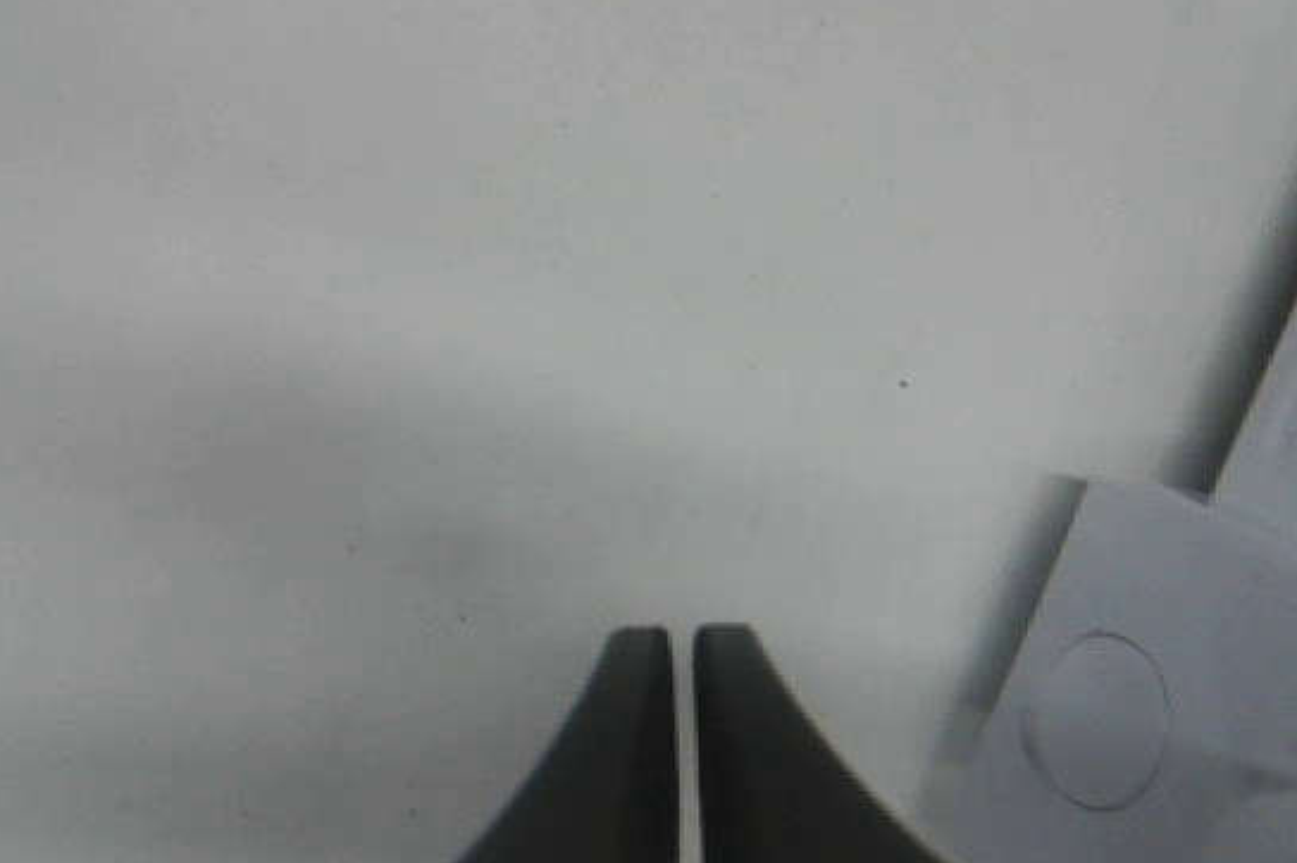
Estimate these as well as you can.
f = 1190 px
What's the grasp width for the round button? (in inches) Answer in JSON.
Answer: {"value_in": 1.2}
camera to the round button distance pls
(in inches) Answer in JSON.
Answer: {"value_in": 9.2}
